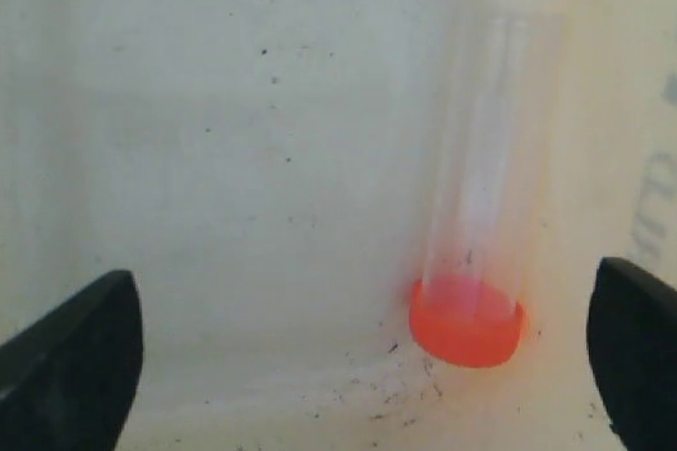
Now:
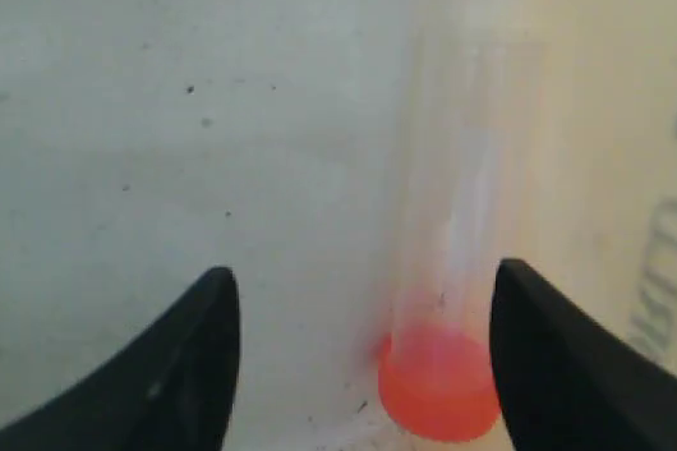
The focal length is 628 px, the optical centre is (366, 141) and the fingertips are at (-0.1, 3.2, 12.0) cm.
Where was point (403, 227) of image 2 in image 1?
[435, 179]
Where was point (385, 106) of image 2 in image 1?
[425, 74]
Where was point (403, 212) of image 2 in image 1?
[435, 167]
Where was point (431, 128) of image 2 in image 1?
[463, 94]
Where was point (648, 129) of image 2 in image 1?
[643, 94]
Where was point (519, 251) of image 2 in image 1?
[534, 204]
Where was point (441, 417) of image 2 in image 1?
[462, 346]
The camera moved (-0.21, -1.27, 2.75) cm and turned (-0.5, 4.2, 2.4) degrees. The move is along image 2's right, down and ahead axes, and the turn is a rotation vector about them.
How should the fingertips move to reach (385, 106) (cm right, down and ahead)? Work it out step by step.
Match in image 1: (425, 74)
Lens distortion: small
Corrected for the turn = (425, 74) rotated by (0.5, -4.2, -2.4) degrees = (376, 67)
Shift in y = 67 - 106 = -39 px
Pixels from centre = 67 - 141 = -74 px
Depth = (focal length * move down - pixels from centre * move ahead) / shift = (628 * (-1.27) - (-74) * 2.75) / (-39) = (-797.56 - (-203.5)) / (-39) = -594.06 / (-39) = 15.2 cm
Right of the camera = (x - centre x) * depth / focal length = (385 - 366) * 15.2 / 628 = 0.5 cm
Down from the camera = (y - centre y) * depth / focal length = (106 - 141) * 15.2 / 628 = -0.8 cm
Offset = (right, down, depth) - fingertips = (0.5, -0.8, 15.2) - (-0.1, 3.2, 12.0) = (0.6, -4.0, 3.2) cm
Between the fingers? no
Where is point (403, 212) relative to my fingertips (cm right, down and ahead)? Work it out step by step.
Match in image 1: (435, 167)
Lens distortion: small
Corrected for the turn = (435, 167) rotated by (0.5, -4.2, -2.4) degrees = (390, 159)
Shift in y = 159 - 212 = -53 px
Pixels from centre = 159 - 141 = 18 px
Depth = (focal length * move down - pixels from centre * move ahead) / shift = (628 * (-1.27) - 18 * 2.75) / (-53) = (-797.56 - 49.5) / (-53) = -847.06 / (-53) = 16.0 cm
Right of the camera = (x - centre x) * depth / focal length = (403 - 366) * 16.0 / 628 = 0.9 cm
Down from the camera = (y - centre y) * depth / focal length = (212 - 141) * 16.0 / 628 = 1.8 cm
Offset = (right, down, depth) - fingertips = (0.9, 1.8, 16.0) - (-0.1, 3.2, 12.0) = (1.0, -1.4, 4.0) cm
Between the fingers? no
